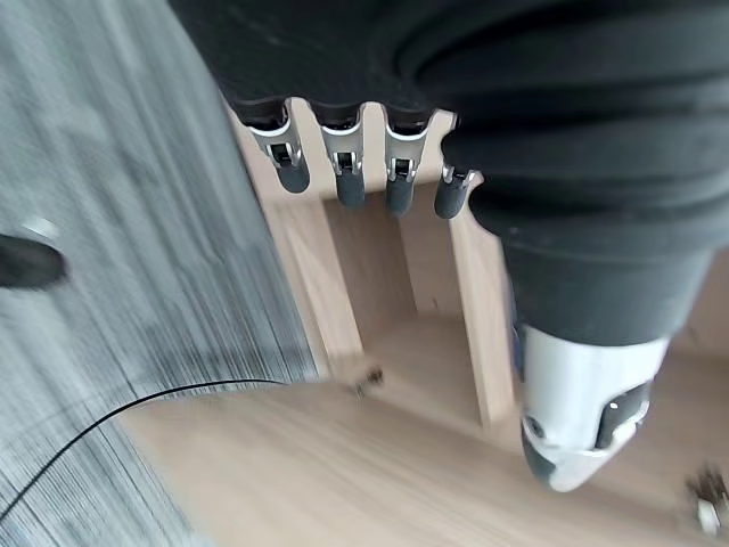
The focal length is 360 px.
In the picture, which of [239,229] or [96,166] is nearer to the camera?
[96,166]

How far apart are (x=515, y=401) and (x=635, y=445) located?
157mm

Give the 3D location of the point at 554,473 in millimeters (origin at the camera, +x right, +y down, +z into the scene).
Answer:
(45, 45, 90)

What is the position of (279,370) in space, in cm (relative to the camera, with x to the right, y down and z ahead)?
(-20.5, 17.0, 78.2)

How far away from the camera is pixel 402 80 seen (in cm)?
6.5

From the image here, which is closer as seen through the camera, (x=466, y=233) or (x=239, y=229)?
(x=466, y=233)

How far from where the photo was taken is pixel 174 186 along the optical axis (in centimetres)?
61.3

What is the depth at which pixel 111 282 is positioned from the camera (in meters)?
0.554

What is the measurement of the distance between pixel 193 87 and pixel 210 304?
383mm

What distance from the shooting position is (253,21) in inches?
2.40

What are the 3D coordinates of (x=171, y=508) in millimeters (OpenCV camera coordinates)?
(-356, 381, 629)

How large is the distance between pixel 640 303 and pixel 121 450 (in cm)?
72.8

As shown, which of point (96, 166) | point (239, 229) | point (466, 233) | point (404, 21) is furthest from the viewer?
point (239, 229)

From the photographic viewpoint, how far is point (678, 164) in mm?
47

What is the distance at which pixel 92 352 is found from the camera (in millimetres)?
541

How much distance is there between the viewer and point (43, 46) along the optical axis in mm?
472

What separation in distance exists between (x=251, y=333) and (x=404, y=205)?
61.0cm

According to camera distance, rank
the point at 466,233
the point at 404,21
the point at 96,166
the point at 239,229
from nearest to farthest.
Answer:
the point at 404,21
the point at 466,233
the point at 96,166
the point at 239,229

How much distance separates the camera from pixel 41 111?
0.478m

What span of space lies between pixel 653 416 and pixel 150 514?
32.17 inches

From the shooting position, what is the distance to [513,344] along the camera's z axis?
0.554m

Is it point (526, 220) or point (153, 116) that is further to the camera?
point (153, 116)

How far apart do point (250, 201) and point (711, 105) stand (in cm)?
74.0
